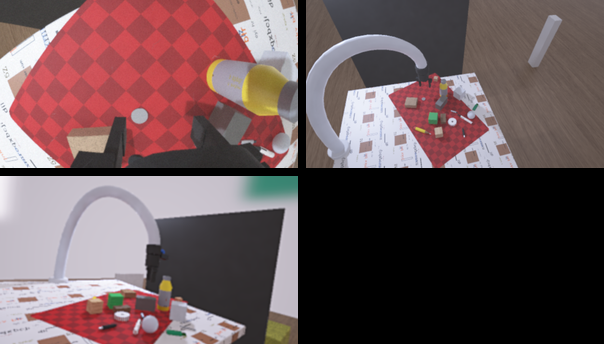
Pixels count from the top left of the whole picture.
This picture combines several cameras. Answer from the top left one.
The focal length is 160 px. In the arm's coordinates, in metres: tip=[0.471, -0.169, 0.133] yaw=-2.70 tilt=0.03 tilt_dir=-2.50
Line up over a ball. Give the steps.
Ball: at (281, 143)
Where the gripper would land: (148, 94)
Error right in the image ≈ 0.263 m
Error up in the image ≈ -0.094 m
Image right, in the arm's axes = (cos(yaw), sin(yaw)) = (cos(-2.70), sin(-2.70)) = (-0.904, -0.427)
Image up, in the arm's axes = (-sin(yaw), cos(yaw)) = (0.427, -0.904)
Move = error right * image right + error up * image up = 0.263 * (-0.904, -0.427) + (-0.094) * (0.427, -0.904) = (-0.278, -0.027) m
Target = tip + move = (0.471, -0.169) + (-0.278, -0.027) = (0.193, -0.196) m
Distance to move = sqrt((-0.278)^2 + (-0.027)^2) = 0.279 m
Lined up before moving (within 0.02 m)? 0.279 >= 0.02, so no
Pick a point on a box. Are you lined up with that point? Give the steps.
Box: at (88, 139)
Where the gripper would land: (148, 94)
Error right in the image ≈ -0.073 m
Error up in the image ≈ -0.051 m
Image right, in the arm's axes = (cos(yaw), sin(yaw)) = (cos(-2.70), sin(-2.70)) = (-0.904, -0.427)
Image up, in the arm's axes = (-sin(yaw), cos(yaw)) = (0.427, -0.904)
Move = error right * image right + error up * image up = -0.073 * (-0.904, -0.427) + (-0.051) * (0.427, -0.904) = (0.044, 0.077) m
Target = tip + move = (0.471, -0.169) + (0.044, 0.077) = (0.515, -0.092) m
Distance to move = sqrt(0.044^2 + 0.077^2) = 0.089 m
Lined up (within 0.02 m)? 0.089 >= 0.02, so no
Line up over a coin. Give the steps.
Coin: at (139, 115)
Where the gripper would land: (148, 94)
Error right in the image ≈ -0.010 m
Error up in the image ≈ -0.028 m
Image right, in the arm's axes = (cos(yaw), sin(yaw)) = (cos(-2.70), sin(-2.70)) = (-0.904, -0.427)
Image up, in the arm's axes = (-sin(yaw), cos(yaw)) = (0.427, -0.904)
Move = error right * image right + error up * image up = -0.010 * (-0.904, -0.427) + (-0.028) * (0.427, -0.904) = (-0.003, 0.030) m
Target = tip + move = (0.471, -0.169) + (-0.003, 0.030) = (0.468, -0.139) m
Distance to move = sqrt((-0.003)^2 + 0.030^2) = 0.030 m
Lined up before moving (within 0.02 m)? 0.030 >= 0.02, so no
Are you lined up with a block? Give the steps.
Block: at (229, 122)
Where the gripper would land: (148, 94)
Error right in the image ≈ 0.095 m
Error up in the image ≈ -0.024 m
Image right, in the arm's axes = (cos(yaw), sin(yaw)) = (cos(-2.70), sin(-2.70)) = (-0.904, -0.427)
Image up, in the arm's axes = (-sin(yaw), cos(yaw)) = (0.427, -0.904)
Move = error right * image right + error up * image up = 0.095 * (-0.904, -0.427) + (-0.024) * (0.427, -0.904) = (-0.096, -0.019) m
Target = tip + move = (0.471, -0.169) + (-0.096, -0.019) = (0.375, -0.188) m
Distance to move = sqrt((-0.096)^2 + (-0.019)^2) = 0.098 m
Lined up (within 0.02 m)? 0.098 >= 0.02, so no
